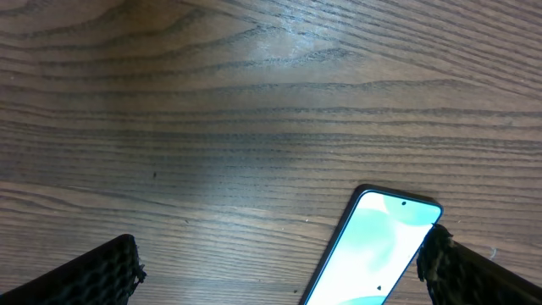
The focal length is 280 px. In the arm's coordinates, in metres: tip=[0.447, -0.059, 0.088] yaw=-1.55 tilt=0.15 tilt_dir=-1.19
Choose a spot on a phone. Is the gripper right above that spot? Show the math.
Phone: at (378, 249)
Where the gripper would land: (249, 149)
Offset right in the picture ≈ 0.102 m
Offset up in the picture ≈ -0.091 m
Picture right, in the arm's axes = (cos(yaw), sin(yaw)) = (cos(-1.55), sin(-1.55)) = (0.021, -1.000)
Picture up, in the arm's axes = (-sin(yaw), cos(yaw)) = (1.000, 0.021)
Move = offset right × picture right + offset up × picture up = 0.102 × (0.021, -1.000) + (-0.091) × (1.000, 0.021) = (-0.089, -0.104) m
Target = tip + move = (0.447, -0.059) + (-0.089, -0.104) = (0.358, -0.163) m
Distance to move = √((-0.089)² + (-0.104)²) = 0.137 m
Lined up (within 0.02 m)? 0.137 ≥ 0.02, so no
